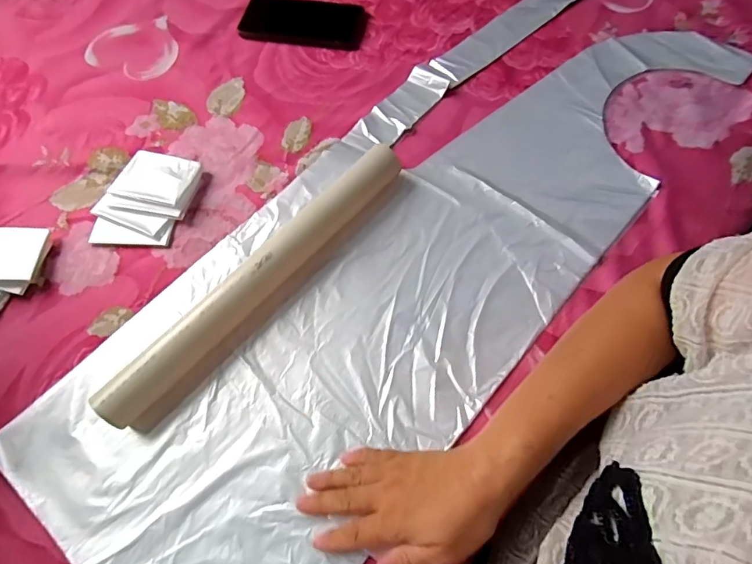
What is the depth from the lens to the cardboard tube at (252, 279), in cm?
45.2
